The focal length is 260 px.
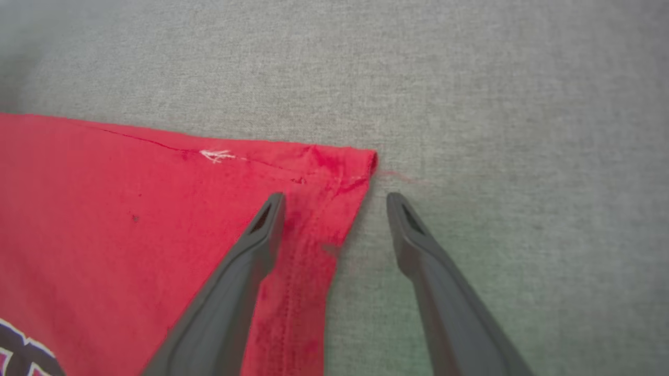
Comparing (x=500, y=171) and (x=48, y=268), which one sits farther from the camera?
(x=48, y=268)

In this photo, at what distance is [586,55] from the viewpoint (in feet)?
0.39

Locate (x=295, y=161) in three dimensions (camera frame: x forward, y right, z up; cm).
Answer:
(12.6, -1.9, 1.2)

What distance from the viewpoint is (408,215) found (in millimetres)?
91

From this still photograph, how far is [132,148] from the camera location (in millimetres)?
149

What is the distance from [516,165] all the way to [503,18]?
84 mm

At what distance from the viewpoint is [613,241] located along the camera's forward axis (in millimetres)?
96

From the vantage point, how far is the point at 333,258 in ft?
0.37

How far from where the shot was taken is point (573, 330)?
9.2cm

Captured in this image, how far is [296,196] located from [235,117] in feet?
0.20

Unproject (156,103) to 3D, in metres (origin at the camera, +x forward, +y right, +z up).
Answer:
(0.160, -0.112, 0.052)

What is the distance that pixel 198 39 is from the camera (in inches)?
6.72

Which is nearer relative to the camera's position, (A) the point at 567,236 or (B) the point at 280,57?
(A) the point at 567,236

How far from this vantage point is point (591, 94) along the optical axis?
0.11 m

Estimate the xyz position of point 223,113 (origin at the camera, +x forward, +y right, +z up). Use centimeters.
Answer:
(14.6, -6.3, 4.1)

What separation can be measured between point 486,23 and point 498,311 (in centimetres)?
14.1

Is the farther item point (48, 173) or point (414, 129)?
point (48, 173)

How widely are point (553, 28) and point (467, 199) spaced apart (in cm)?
10.3

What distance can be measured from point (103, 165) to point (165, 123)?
45 mm

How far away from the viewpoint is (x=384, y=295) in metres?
0.11

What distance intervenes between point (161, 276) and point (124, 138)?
0.09 metres
